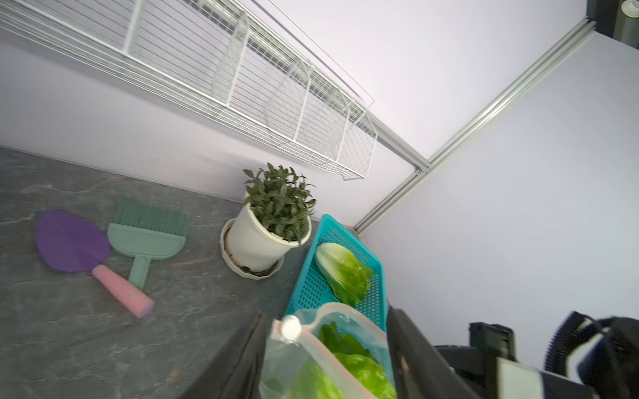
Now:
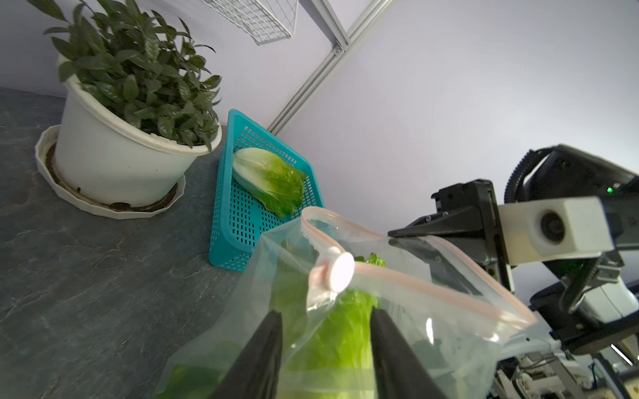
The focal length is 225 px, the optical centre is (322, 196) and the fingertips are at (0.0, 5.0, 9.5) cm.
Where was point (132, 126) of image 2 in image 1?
[264, 227]
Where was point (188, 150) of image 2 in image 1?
[287, 243]
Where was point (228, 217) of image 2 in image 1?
[302, 293]
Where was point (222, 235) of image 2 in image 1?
[292, 306]
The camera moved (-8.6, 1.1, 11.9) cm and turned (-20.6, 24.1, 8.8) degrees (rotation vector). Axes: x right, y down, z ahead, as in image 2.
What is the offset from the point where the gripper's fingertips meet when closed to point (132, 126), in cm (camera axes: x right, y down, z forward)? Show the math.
Match in image 1: (264, 227)
Lens distortion: small, but non-square pixels can throw off triangulation
Estimated depth ≈ 22.9 cm
Right of the camera ≈ -19.4 cm
Down from the camera ≈ -6.7 cm
From the fingertips = (right, down, depth) − fingertips = (-19.4, -6.7, 22.9) − (0.0, 5.0, 9.5) = (-19.4, -11.7, 13.4) cm
Between the fingers? no
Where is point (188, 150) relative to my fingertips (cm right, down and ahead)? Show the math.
Match in image 1: (287, 243)
Lens distortion: small, but non-square pixels can throw off triangulation
Estimated depth ≈ 27.0 cm
Right of the camera ≈ -16.1 cm
Down from the camera ≈ -5.2 cm
From the fingertips = (right, down, depth) − fingertips = (-16.1, -5.2, 27.0) − (0.0, 5.0, 9.5) = (-16.1, -10.2, 17.5) cm
Between the fingers? no
